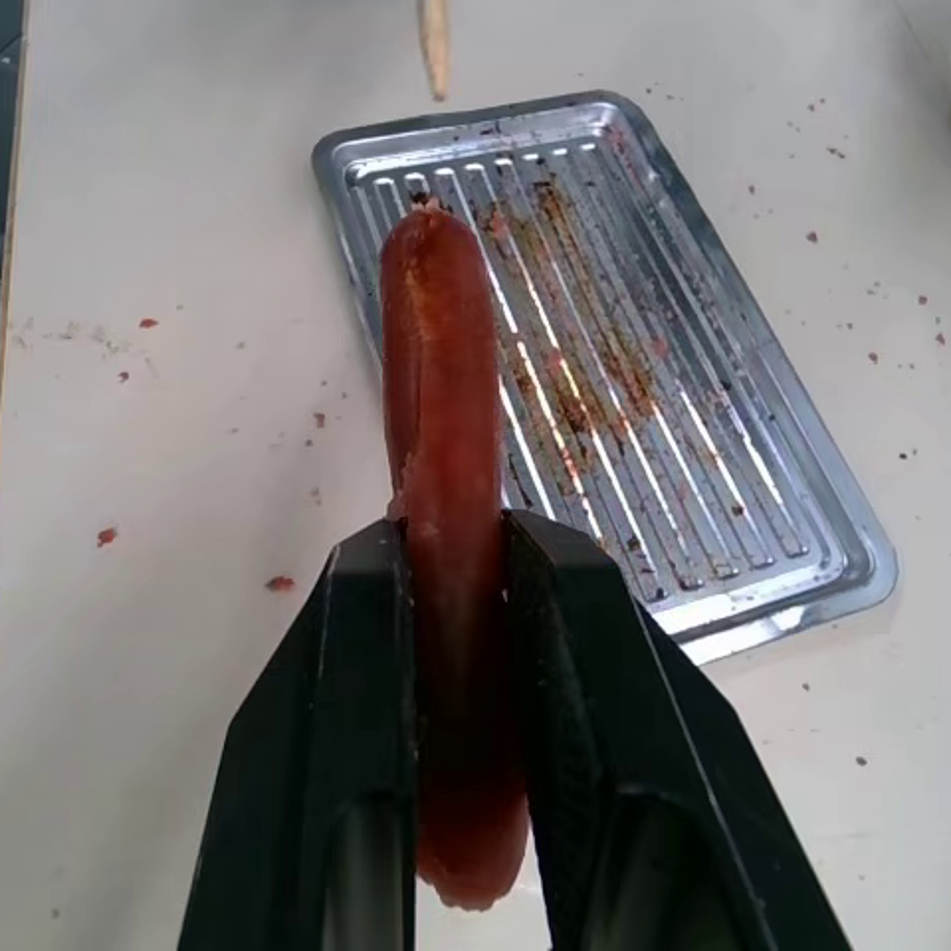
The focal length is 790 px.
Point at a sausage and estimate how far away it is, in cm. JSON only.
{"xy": [448, 595], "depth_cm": 8.7}
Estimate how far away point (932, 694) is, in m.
0.23
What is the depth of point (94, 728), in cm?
21.7
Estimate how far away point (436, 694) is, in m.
0.09
